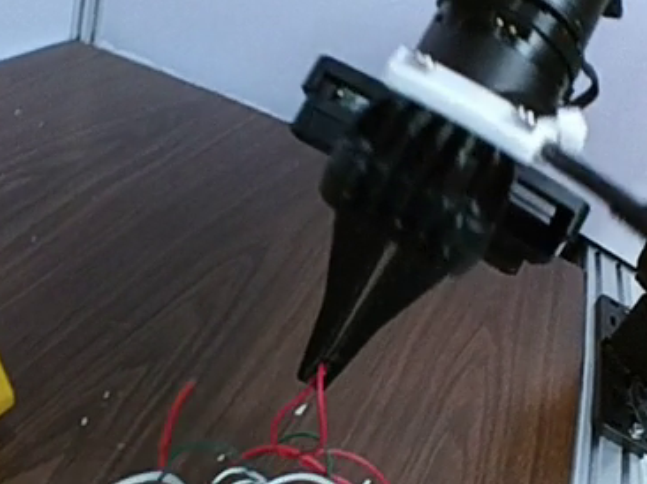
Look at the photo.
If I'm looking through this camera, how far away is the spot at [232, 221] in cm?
47.4
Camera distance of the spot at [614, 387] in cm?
43.4
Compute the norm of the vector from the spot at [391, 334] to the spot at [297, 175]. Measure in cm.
21.3
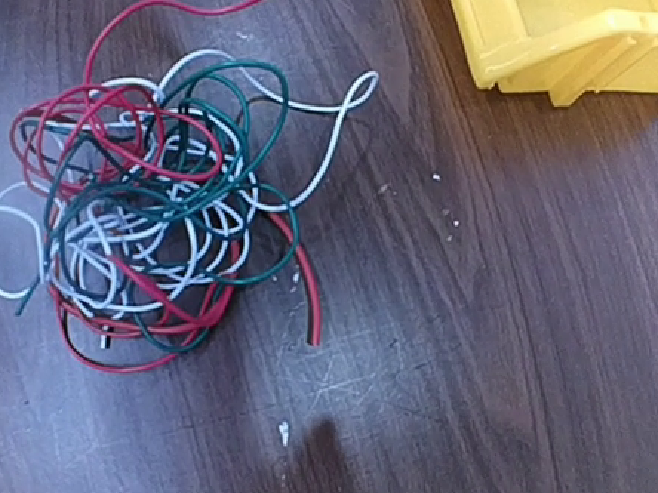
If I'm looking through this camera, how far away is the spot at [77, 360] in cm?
18.1
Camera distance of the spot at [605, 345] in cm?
20.8
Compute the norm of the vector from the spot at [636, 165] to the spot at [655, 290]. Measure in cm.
6.7
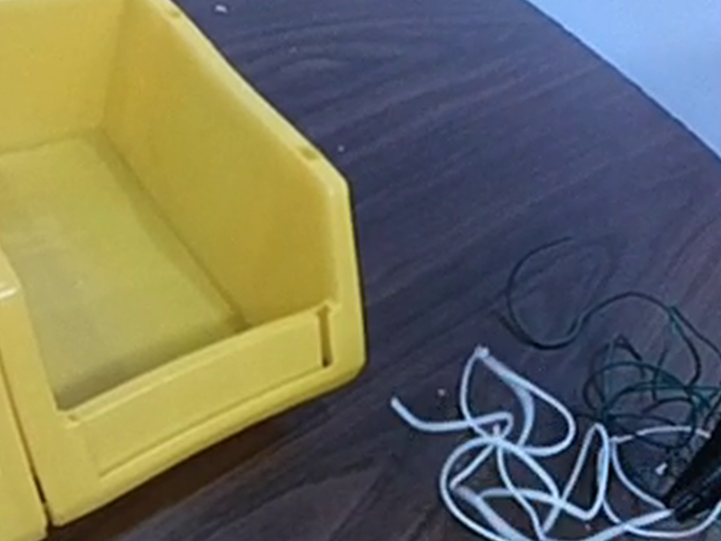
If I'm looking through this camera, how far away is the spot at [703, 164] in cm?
58.0
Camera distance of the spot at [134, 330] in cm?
27.3
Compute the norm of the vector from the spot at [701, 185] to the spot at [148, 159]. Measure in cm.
42.0
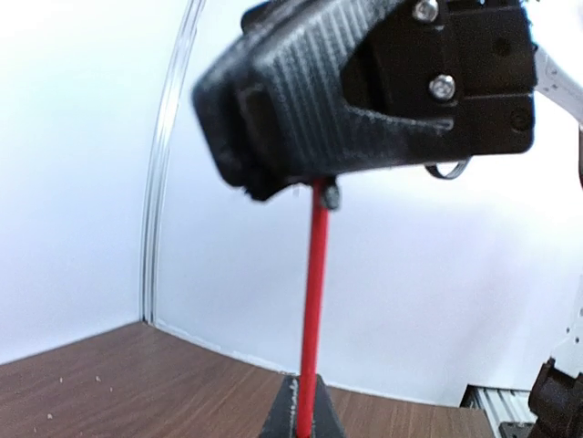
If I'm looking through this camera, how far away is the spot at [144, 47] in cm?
53.1
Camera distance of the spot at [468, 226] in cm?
45.5
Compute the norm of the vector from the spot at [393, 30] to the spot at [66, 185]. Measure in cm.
56.7
